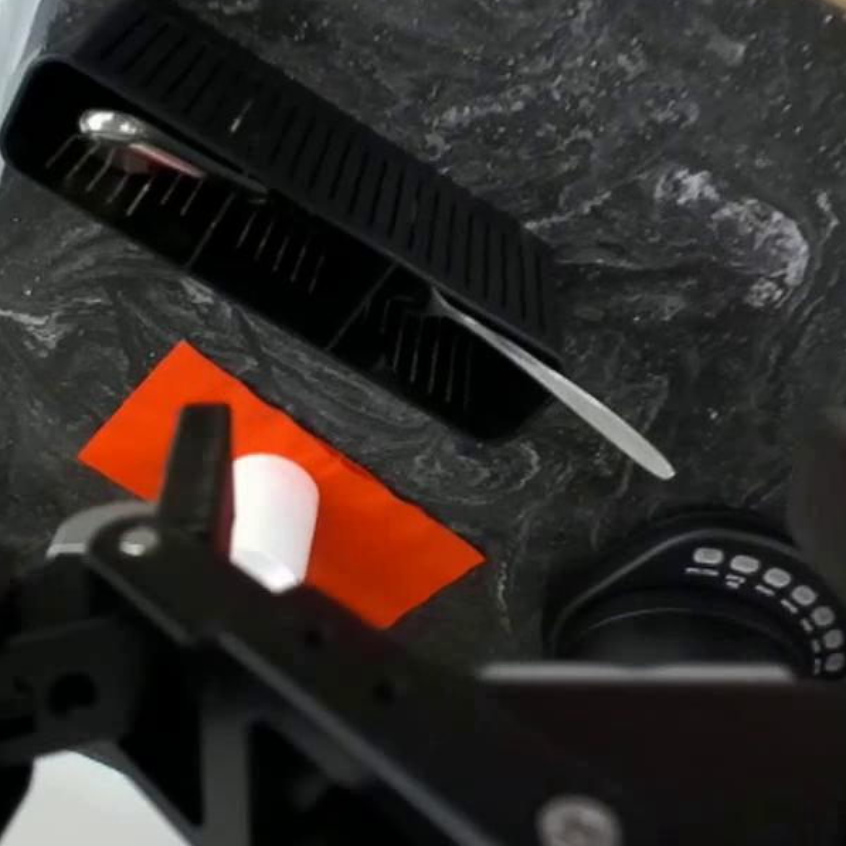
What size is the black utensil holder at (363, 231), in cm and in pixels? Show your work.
Actual size ≈ 25.0 cm
Edges: (45, 57), (557, 362)
Apparent size = √((557 − 45)² + (362 − 57)²) = 596 px
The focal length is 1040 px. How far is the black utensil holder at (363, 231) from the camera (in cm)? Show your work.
Depth = focal length × actual size / apparent size = 1040 × 25.0 / 596 = 43.6 cm
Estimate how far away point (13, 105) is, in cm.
43.1
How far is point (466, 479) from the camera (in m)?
0.65
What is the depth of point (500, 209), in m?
0.54
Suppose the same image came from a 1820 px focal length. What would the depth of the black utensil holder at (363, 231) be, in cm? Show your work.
Depth = focal length × actual size / apparent size = 1820 × 25.0 / 596 = 76.3 cm
